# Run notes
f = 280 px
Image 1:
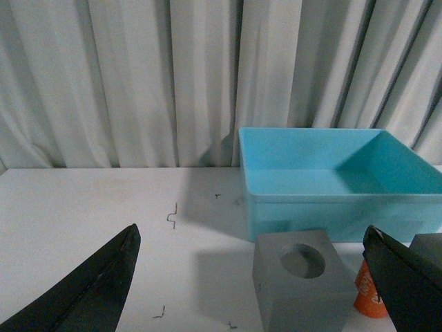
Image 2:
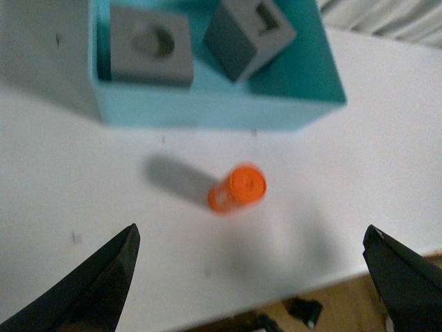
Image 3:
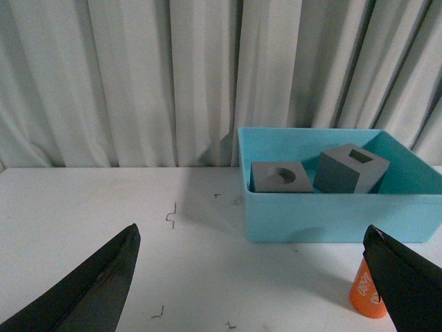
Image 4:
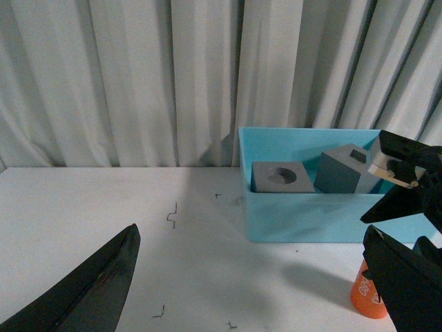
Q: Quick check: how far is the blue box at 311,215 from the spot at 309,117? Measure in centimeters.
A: 26.7 cm
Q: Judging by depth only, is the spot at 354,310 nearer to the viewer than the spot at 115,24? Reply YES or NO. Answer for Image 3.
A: YES
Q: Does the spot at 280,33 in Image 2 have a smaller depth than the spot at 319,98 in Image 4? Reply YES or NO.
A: YES
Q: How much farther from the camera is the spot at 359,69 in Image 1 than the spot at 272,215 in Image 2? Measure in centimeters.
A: 15.1 cm
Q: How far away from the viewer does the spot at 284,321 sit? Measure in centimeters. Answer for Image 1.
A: 28.4 cm
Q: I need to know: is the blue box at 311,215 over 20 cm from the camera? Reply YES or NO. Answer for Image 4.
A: YES
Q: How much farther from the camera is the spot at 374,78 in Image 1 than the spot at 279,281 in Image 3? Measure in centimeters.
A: 13.8 cm
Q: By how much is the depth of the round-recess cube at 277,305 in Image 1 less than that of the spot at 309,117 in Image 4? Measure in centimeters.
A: 32.2 cm
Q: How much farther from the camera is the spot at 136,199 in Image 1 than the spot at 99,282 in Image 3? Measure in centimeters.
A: 46.3 cm
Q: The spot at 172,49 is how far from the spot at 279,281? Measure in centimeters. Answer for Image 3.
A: 41.4 cm
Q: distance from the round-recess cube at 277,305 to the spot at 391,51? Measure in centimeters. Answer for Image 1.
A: 48.3 cm
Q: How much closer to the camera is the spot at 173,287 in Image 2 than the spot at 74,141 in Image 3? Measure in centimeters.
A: 27.3 cm
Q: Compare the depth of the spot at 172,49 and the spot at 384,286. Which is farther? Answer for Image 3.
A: the spot at 172,49
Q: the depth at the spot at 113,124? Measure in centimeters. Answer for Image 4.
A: 56.1 cm
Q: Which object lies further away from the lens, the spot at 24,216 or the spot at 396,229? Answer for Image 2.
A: the spot at 396,229
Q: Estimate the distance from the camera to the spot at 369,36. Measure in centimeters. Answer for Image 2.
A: 57.0 cm
